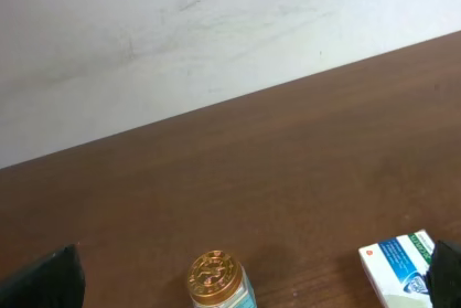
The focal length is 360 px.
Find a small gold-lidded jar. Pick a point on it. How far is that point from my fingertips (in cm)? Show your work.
Where the fingertips would meet: at (255, 261), depth: about 9.5 cm
Small gold-lidded jar: at (220, 287), depth: about 23.7 cm
Ahead = object depth - fingertip depth = 23.7 - 9.5 = 14.2 cm
Right of the fingertips: about -2.5 cm
Down from the fingertips: about 6.8 cm
Straight-line distance = sqrt(ahead^2 + right^2 + down^2) = sqrt(14.2^2 + (-2.5)^2 + 6.8^2) = 15.9 cm
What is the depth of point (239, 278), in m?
0.243
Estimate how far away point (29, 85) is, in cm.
58.2
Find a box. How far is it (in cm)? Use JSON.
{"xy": [396, 259], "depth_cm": 24.6}
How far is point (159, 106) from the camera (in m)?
0.625
